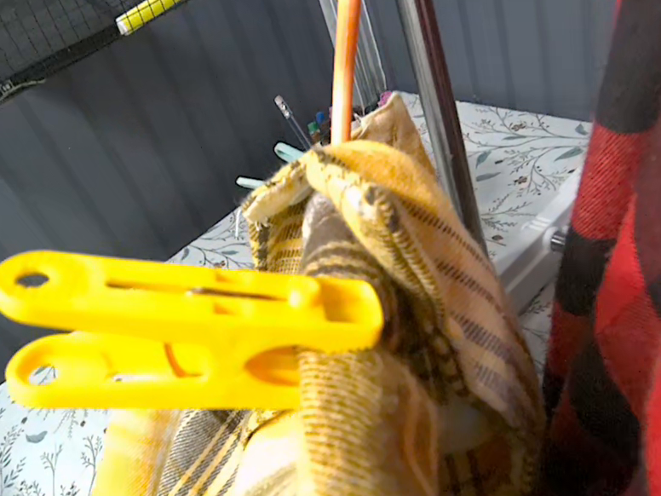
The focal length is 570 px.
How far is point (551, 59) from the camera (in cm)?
65.3
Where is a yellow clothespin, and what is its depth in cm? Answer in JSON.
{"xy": [181, 335], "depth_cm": 8.0}
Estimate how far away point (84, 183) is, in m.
0.73
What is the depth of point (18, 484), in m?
0.55
